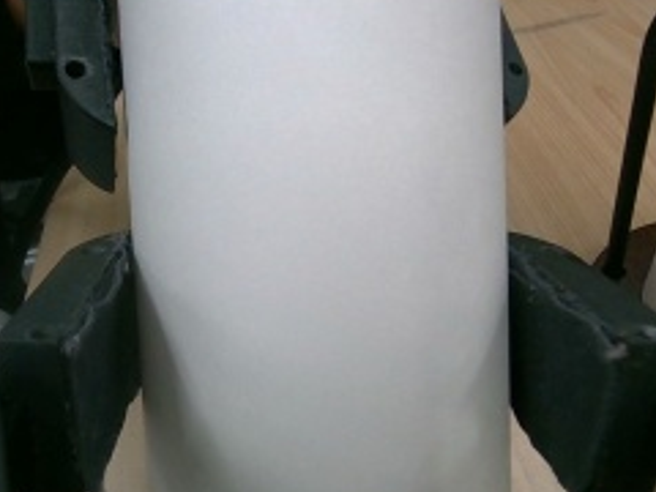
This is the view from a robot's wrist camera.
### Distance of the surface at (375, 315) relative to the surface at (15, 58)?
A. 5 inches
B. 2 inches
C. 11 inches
C

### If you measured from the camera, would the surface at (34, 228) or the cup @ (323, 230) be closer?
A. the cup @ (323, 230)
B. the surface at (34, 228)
A

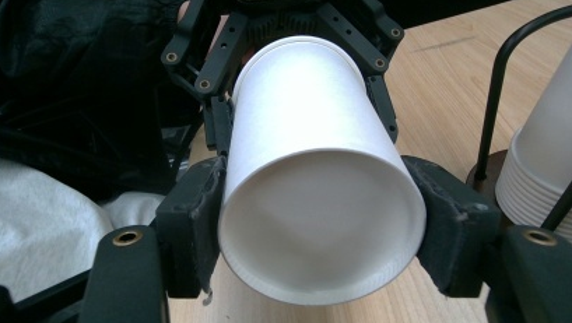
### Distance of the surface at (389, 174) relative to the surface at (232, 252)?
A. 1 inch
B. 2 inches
B

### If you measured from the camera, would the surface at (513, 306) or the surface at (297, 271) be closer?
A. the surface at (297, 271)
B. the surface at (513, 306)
B

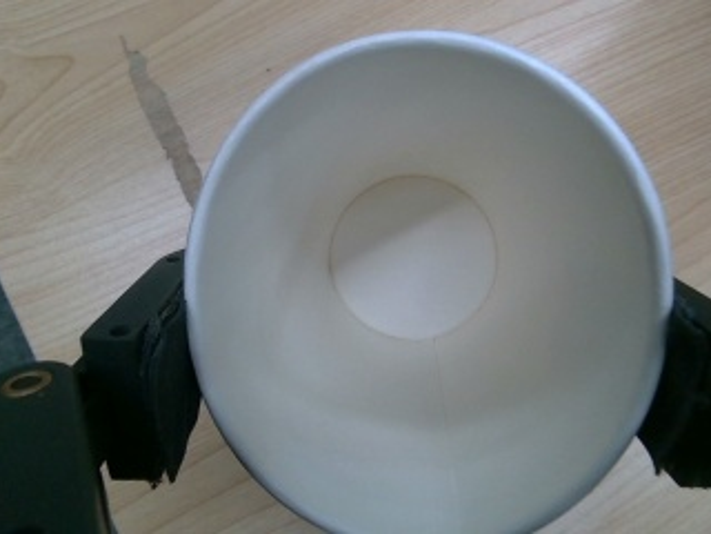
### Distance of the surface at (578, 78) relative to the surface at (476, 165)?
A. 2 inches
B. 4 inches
B

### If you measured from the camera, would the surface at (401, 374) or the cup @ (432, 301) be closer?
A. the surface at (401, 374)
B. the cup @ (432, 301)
A

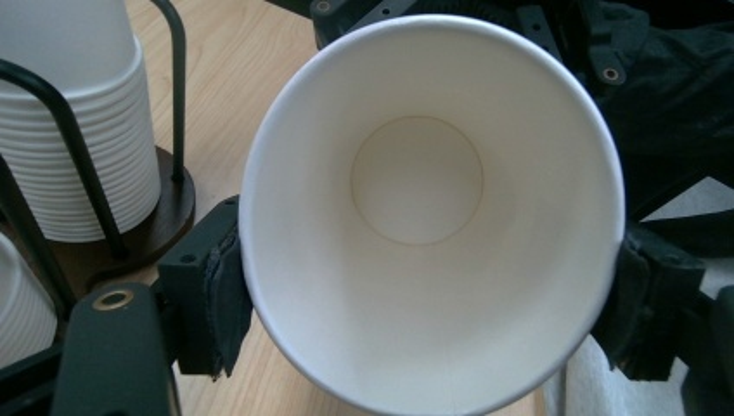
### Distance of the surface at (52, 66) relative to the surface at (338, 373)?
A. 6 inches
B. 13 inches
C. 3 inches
A

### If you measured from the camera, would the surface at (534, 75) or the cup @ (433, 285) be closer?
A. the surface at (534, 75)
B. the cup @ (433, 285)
A

